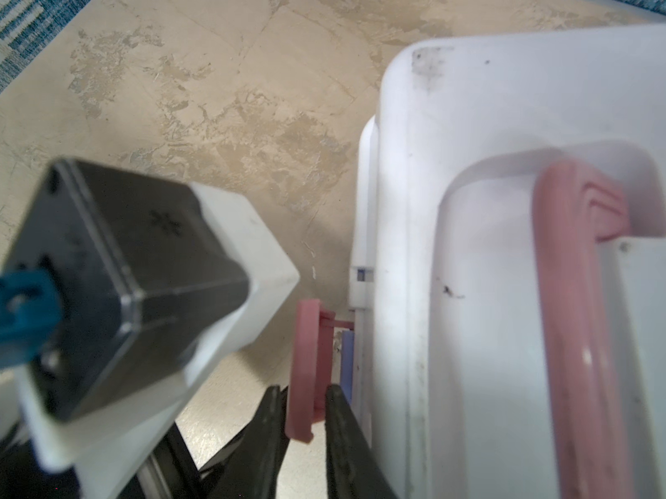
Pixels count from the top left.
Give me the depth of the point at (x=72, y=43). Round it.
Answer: around 32 cm
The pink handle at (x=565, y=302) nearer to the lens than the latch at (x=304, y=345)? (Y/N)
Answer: Y
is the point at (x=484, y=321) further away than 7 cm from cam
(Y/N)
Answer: Y
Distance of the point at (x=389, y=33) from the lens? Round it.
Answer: around 29 cm
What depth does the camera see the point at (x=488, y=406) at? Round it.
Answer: around 9 cm
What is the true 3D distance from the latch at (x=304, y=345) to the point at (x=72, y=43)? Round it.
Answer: around 48 cm
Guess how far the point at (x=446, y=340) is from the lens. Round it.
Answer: around 10 cm
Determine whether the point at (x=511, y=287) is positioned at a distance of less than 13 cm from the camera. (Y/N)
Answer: Y
